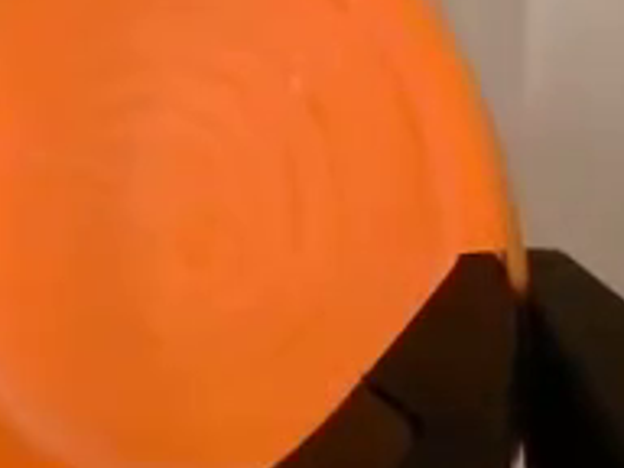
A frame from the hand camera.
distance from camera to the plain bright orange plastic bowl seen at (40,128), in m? 0.147
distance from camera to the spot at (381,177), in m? 0.133
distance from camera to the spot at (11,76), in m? 0.145
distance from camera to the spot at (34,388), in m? 0.157
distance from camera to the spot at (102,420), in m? 0.156
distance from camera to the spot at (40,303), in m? 0.154
